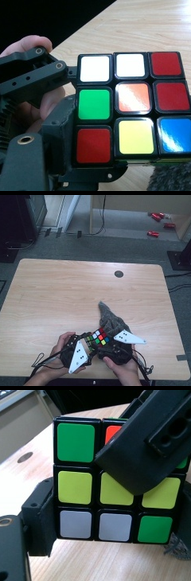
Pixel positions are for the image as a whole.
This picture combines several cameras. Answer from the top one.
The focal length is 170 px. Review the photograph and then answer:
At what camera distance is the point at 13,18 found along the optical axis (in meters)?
0.867

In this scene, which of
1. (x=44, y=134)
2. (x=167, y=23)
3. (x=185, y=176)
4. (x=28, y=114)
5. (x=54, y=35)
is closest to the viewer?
(x=44, y=134)

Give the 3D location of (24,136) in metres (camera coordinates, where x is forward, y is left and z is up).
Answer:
(0.069, 0.027, -0.016)

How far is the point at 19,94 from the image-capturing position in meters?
0.131

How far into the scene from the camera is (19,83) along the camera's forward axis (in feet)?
0.417

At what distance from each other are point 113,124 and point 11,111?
0.086 metres

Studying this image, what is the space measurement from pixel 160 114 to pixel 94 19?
541mm

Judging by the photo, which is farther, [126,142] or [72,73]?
[72,73]

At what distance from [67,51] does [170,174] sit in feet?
1.334

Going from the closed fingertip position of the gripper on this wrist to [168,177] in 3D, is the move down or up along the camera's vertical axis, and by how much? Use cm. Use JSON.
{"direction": "down", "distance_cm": 5.9}

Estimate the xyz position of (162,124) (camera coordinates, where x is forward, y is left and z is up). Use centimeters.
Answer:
(7.7, -3.1, -1.3)

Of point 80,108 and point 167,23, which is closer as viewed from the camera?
point 80,108

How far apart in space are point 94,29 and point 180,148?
48.0cm

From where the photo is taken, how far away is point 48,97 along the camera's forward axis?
137 mm

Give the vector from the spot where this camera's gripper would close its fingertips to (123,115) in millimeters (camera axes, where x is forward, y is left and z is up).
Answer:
(-29, 8, -3)

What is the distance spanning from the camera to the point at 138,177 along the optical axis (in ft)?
0.578

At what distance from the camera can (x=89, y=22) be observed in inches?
21.89

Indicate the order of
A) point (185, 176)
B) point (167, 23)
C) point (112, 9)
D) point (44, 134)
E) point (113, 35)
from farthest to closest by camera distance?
1. point (112, 9)
2. point (113, 35)
3. point (167, 23)
4. point (185, 176)
5. point (44, 134)

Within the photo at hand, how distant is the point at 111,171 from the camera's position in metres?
0.094

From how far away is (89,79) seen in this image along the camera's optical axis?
0.093m

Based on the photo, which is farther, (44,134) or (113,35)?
(113,35)

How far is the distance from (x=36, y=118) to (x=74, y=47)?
335mm

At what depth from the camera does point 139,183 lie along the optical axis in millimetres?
172

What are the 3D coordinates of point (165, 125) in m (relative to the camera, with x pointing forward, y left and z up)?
(0.076, -0.032, -0.014)

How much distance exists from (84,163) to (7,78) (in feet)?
0.324

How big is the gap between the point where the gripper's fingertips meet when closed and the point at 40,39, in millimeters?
87

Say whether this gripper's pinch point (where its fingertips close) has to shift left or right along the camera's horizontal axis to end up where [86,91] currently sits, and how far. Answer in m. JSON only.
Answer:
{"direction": "left", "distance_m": 0.026}
